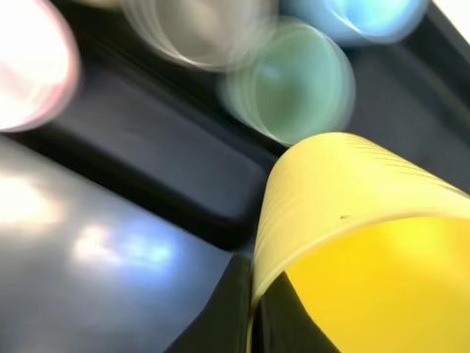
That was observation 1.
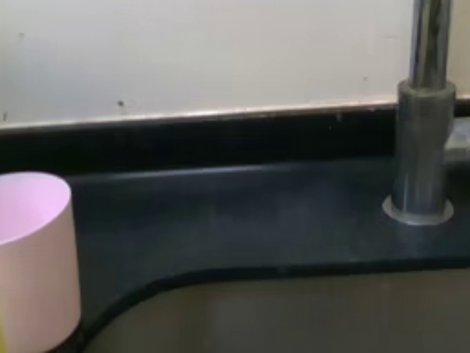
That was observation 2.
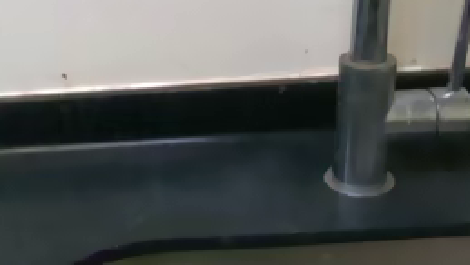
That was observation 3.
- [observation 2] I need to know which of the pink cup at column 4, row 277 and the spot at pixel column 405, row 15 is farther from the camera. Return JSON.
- {"estimate": "spot at pixel column 405, row 15"}
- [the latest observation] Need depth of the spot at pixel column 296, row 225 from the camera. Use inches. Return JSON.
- {"estimate_in": 15.4}
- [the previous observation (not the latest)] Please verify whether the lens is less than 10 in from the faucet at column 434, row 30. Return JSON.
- {"estimate": false}
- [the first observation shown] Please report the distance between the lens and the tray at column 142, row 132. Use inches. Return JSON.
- {"estimate_in": 10.3}
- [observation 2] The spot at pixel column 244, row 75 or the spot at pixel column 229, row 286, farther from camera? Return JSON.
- {"estimate": "spot at pixel column 244, row 75"}
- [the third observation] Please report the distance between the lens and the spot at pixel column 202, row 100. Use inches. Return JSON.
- {"estimate_in": 19.1}
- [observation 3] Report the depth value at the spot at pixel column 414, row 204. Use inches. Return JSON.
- {"estimate_in": 16.2}
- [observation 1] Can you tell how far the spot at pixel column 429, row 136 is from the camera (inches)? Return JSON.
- {"estimate_in": 14.2}
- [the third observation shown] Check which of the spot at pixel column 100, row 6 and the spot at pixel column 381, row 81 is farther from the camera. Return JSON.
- {"estimate": "spot at pixel column 100, row 6"}
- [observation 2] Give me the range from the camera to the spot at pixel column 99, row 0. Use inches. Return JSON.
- {"estimate_in": 17.9}
